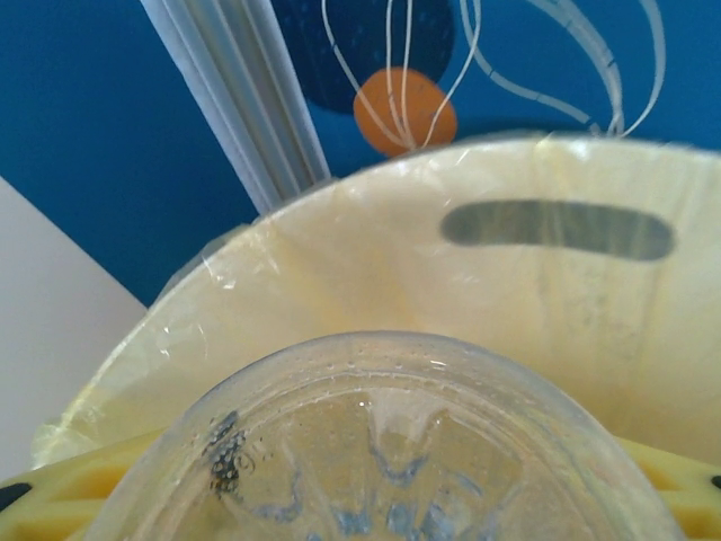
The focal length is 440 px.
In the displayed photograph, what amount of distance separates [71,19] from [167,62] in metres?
0.046

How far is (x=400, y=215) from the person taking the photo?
18.3 centimetres

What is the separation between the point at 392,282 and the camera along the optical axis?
207mm

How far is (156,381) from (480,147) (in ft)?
0.471

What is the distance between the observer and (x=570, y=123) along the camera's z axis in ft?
0.708

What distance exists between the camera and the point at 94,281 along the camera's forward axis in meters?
0.203

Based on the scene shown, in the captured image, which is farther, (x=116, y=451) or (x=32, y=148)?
(x=32, y=148)

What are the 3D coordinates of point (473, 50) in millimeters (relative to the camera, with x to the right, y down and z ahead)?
(53, -103, 206)

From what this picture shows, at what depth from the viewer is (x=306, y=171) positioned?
299 mm

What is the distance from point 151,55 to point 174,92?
0.77 inches

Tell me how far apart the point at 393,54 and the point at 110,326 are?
7.62 inches

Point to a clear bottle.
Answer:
(383,440)

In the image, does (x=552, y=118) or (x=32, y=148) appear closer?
(x=32, y=148)

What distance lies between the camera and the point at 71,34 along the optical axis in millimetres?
176

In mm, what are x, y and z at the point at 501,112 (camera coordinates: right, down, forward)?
(72, -81, 225)

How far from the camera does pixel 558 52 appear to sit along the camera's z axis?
192mm

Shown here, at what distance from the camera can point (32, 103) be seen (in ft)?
0.551

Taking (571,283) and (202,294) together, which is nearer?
(202,294)
